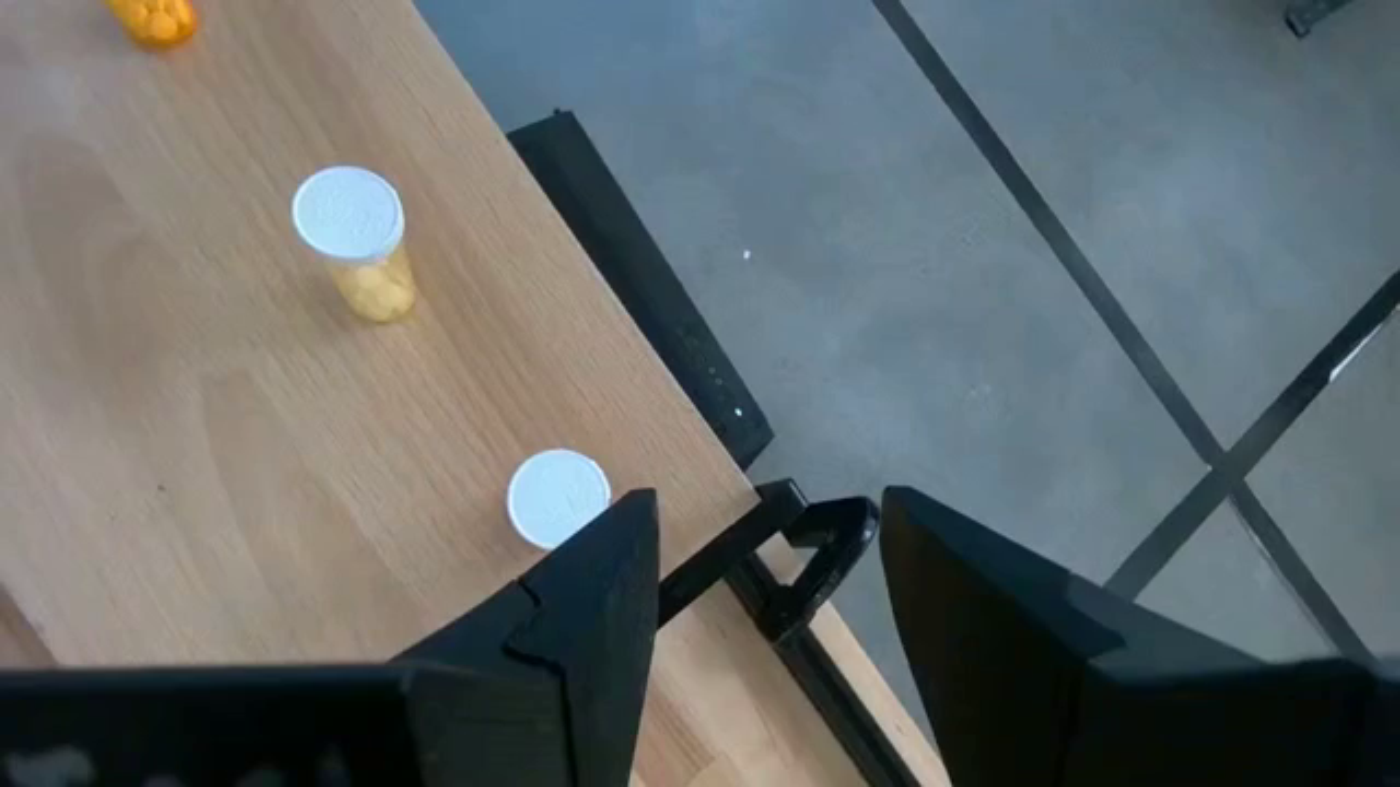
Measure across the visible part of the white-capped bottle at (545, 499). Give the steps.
True size ~ 2.7 cm
Opposite edges: (512, 526), (595, 462)
Apparent size = sqrt((595 - 512)**2 + (526 - 462)**2) = 105 px
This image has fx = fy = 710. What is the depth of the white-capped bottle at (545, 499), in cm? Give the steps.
Depth = focal length * true size / apparent size = 710 * 2.7 / 105 = 18.3 cm
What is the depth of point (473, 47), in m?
1.365
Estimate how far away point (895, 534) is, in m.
0.099
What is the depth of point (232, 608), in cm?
21.0
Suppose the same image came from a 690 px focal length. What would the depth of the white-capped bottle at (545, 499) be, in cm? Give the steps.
Depth = focal length * true size / apparent size = 690 * 2.7 / 105 = 17.7 cm
